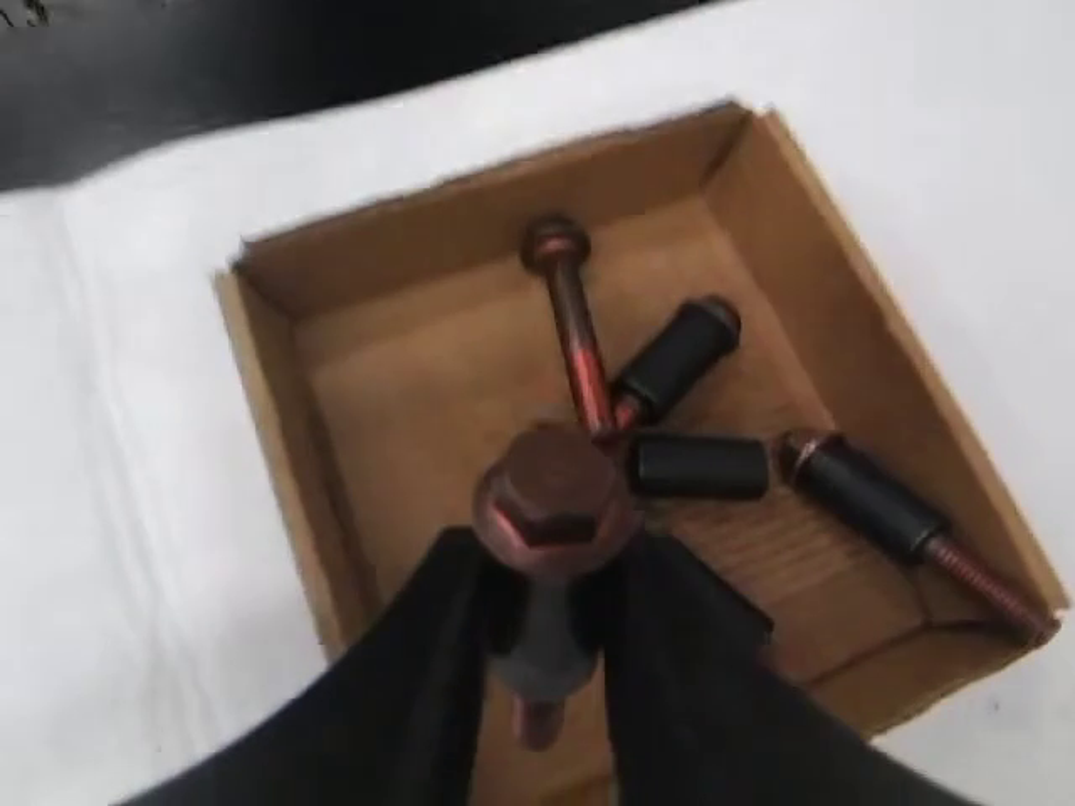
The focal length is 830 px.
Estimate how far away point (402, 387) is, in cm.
23.8
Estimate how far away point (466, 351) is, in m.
0.244
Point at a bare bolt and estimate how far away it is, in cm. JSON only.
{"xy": [571, 336], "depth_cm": 22.7}
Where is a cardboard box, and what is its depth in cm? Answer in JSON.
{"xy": [277, 387], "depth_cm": 21.0}
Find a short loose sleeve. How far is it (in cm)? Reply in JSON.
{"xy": [697, 465], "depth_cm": 22.1}
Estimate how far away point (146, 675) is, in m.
0.206
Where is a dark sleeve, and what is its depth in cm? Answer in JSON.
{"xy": [534, 645], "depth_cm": 10.8}
